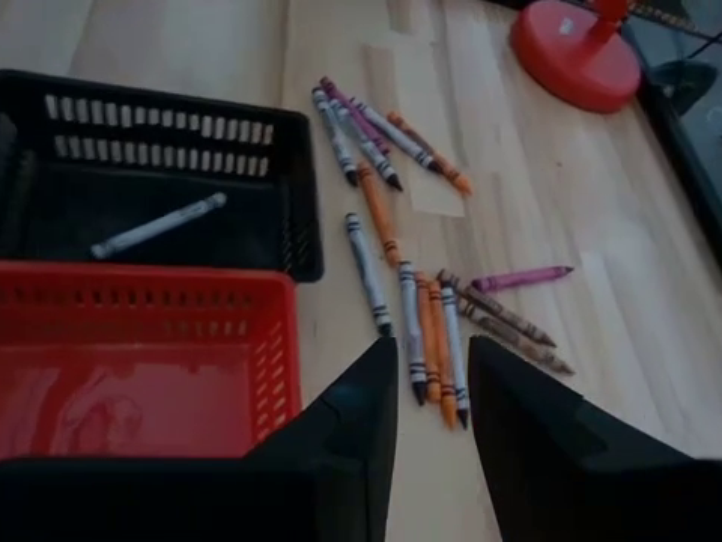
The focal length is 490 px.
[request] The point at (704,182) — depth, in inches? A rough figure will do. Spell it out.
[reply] eighteen inches
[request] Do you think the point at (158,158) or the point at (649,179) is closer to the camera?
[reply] the point at (158,158)
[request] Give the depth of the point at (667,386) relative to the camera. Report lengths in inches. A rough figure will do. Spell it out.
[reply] thirteen inches
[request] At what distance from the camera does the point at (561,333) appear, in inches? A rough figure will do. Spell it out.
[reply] thirteen inches
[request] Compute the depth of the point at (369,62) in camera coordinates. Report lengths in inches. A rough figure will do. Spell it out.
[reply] sixteen inches
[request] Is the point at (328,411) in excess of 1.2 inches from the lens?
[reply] yep
